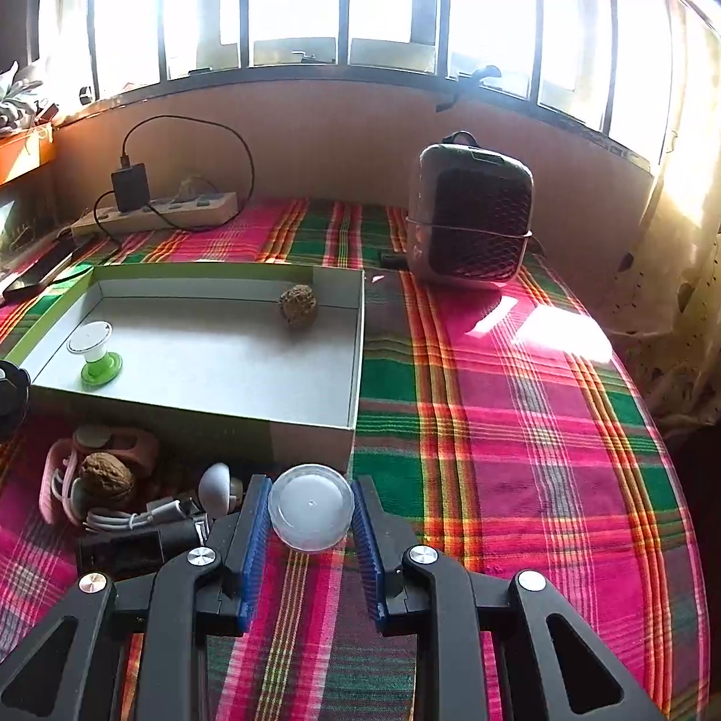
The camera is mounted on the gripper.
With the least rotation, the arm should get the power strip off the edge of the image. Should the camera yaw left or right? right
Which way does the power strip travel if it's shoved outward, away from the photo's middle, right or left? left
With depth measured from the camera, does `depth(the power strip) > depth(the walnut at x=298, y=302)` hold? yes
